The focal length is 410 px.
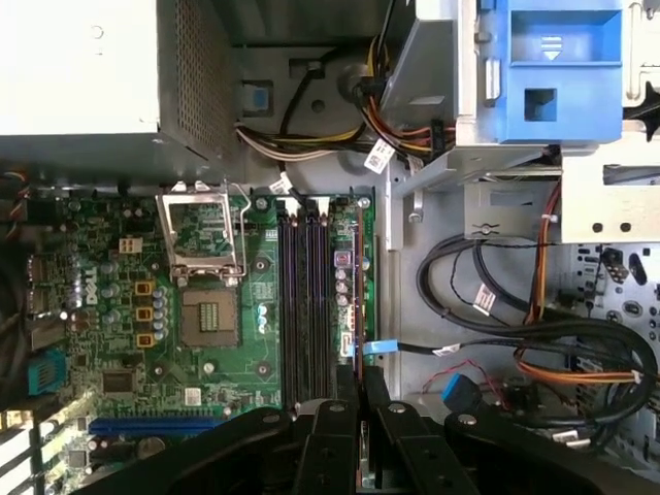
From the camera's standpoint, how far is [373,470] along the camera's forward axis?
0.120 meters

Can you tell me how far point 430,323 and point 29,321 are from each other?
282 mm

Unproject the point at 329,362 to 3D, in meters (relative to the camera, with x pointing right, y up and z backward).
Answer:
(-0.001, -0.077, -0.286)

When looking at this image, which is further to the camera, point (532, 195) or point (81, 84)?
point (532, 195)

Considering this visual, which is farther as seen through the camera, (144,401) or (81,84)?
(144,401)

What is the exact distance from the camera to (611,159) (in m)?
0.144

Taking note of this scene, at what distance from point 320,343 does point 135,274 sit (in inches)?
5.46

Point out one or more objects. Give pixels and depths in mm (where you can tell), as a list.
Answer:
- power supply (94,73): 143 mm
- open CPU socket (211,316): 289 mm
- ram (357,309)

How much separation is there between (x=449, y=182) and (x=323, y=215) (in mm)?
85

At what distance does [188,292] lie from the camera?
0.286m

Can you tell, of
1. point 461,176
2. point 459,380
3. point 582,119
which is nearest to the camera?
point 582,119

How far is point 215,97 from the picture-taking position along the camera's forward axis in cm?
22.0

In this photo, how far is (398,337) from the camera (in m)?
0.305

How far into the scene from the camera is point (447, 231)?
0.993 ft

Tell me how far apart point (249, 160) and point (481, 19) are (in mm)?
191

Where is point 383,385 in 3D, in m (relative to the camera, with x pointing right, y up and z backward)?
(0.018, -0.046, -0.142)

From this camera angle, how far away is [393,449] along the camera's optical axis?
95 millimetres

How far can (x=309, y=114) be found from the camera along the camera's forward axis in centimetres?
29.4
